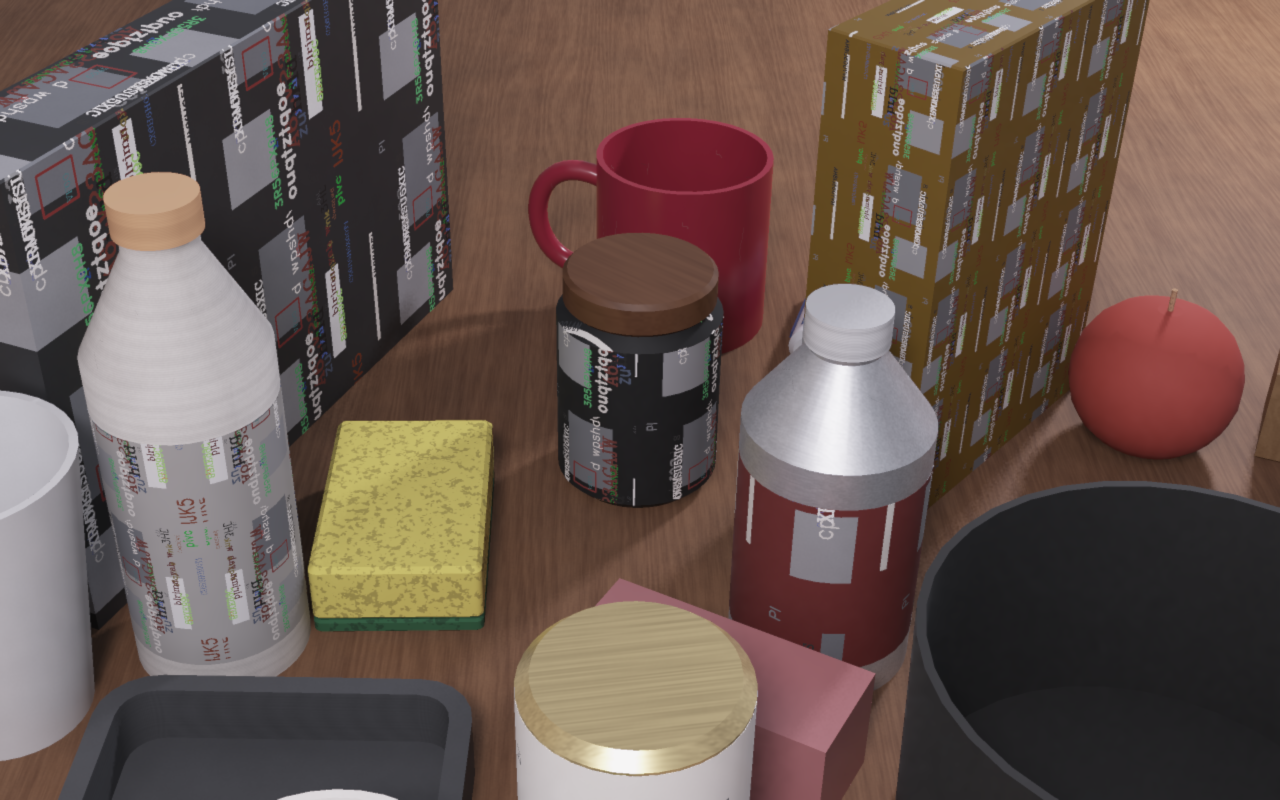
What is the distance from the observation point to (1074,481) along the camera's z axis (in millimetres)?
723

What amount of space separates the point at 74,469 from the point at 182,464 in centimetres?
3.5

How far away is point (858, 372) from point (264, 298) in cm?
26.9

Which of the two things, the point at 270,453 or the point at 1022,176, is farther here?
the point at 1022,176

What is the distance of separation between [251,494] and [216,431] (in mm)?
32

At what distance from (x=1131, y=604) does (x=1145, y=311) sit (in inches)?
6.80

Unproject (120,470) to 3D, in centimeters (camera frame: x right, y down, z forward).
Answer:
(-17.5, 2.4, 55.3)

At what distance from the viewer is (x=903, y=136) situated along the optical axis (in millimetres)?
604

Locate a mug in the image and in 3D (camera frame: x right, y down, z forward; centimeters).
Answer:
(677, 214), at (1.7, -8.6, 75.7)

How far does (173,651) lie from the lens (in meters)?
0.59

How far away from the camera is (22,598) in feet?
1.76

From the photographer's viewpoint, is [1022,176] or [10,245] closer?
[10,245]

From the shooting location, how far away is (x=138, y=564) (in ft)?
1.89

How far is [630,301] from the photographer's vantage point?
64.6cm

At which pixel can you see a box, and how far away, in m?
(974, 194), 0.620 m

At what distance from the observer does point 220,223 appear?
25.34 inches

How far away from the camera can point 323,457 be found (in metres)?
0.73

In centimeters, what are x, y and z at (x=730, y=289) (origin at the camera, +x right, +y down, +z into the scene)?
(4.3, -5.3, 78.7)

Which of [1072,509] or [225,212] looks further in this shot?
[225,212]
